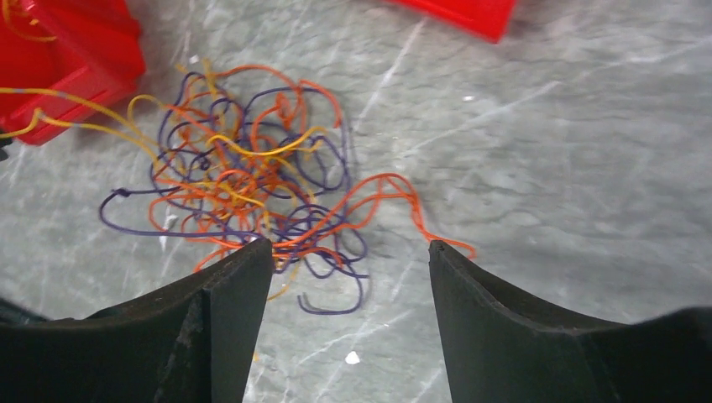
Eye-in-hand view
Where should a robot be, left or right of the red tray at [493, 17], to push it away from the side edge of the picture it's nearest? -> right
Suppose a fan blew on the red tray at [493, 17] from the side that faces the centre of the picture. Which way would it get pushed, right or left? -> right
